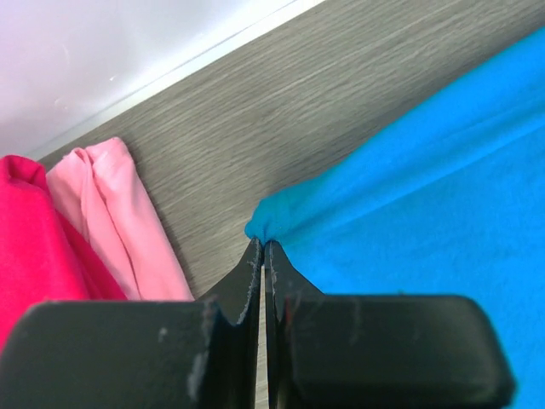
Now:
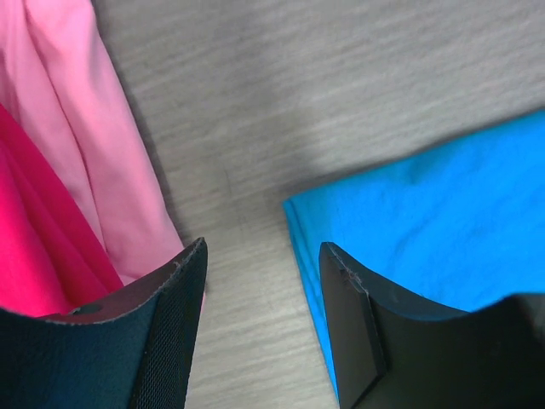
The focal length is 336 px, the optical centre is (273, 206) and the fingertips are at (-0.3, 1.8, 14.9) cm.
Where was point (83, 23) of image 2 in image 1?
[127, 172]
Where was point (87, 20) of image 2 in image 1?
[129, 169]
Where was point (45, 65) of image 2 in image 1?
[105, 202]
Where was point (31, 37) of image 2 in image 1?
[97, 186]
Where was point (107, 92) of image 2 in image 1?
[144, 213]
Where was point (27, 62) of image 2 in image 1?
[94, 203]
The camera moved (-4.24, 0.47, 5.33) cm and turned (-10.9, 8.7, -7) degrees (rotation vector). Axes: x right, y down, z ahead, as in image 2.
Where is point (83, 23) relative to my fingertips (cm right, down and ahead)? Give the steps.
Same point in image 1: (127, 172)
Lens distortion: small
With the camera's turn undone = (127, 172) rotated by (10.9, -8.7, 7) degrees = (63, 76)
Shift in y = 76 - 23 = 53 px
Pixels from centre = 76 - 206 = -130 px
Depth = (focal length · move down - pixels from centre · move ahead) / shift = (336 · 0.47 - (-130) · 5.33) / 53 = (157.92 - (-692.9)) / 53 = 850.82 / 53 = 16.1 cm
Right of the camera ≈ -9.3 cm
Down from the camera ≈ -8.9 cm
Offset = (right, down, depth) - fingertips = (-9.3, -8.9, 16.1) - (-0.3, 1.8, 14.9) = (-9.0, -10.7, 1.2) cm
Is that point where the fingertips would close? no
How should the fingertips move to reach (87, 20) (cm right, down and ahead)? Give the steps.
Same point in image 1: (129, 169)
Lens distortion: small
With the camera's turn undone = (129, 169) rotated by (10.9, -8.7, 7) degrees = (66, 73)
Shift in y = 73 - 20 = 53 px
Pixels from centre = 73 - 206 = -133 px
Depth = (focal length · move down - pixels from centre · move ahead) / shift = (336 · 0.47 - (-133) · 5.33) / 53 = (157.92 - (-708.89)) / 53 = 866.81 / 53 = 16.4 cm
Right of the camera ≈ -9.2 cm
Down from the camera ≈ -9.2 cm
Offset = (right, down, depth) - fingertips = (-9.2, -9.2, 16.4) - (-0.3, 1.8, 14.9) = (-8.9, -11.0, 1.5) cm
Is that point where the fingertips would close? no
